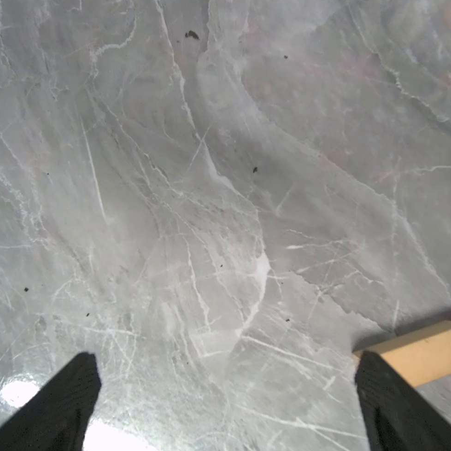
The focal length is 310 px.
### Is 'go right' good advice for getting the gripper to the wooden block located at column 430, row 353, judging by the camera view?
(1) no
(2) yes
2

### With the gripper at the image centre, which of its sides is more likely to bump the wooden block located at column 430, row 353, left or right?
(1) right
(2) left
1

